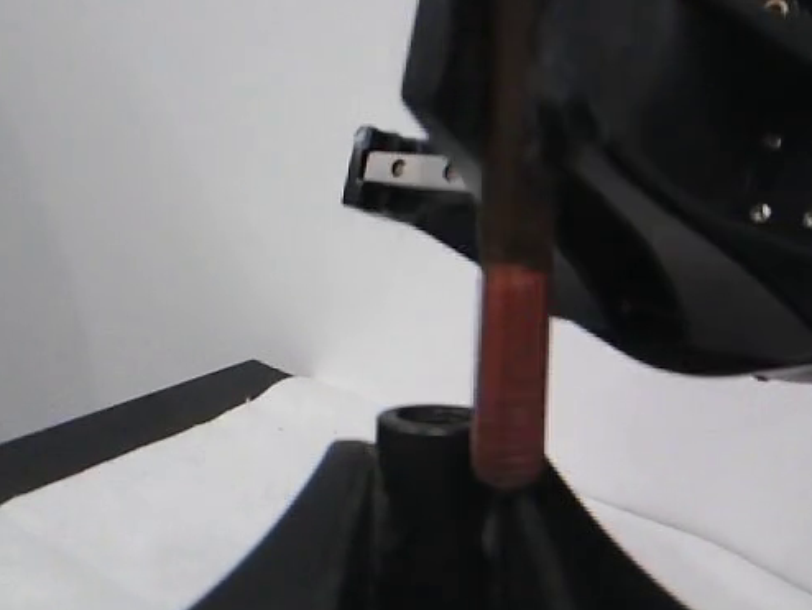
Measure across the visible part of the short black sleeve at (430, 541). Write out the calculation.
Physical size ~ 1.3 cm
Opposite edges: (379, 541), (483, 543)
Apparent size = sqrt((483 - 379)**2 + (543 - 541)**2) = 104 px
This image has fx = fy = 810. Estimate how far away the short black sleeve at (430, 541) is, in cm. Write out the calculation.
Depth = focal length * physical size / apparent size = 810 * 1.3 / 104 = 10.1 cm
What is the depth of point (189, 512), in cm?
60.8
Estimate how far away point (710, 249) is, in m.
0.117
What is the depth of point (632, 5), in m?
0.098
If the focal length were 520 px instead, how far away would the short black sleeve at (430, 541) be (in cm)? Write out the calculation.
Depth = focal length * physical size / apparent size = 520 * 1.3 / 104 = 6.5 cm
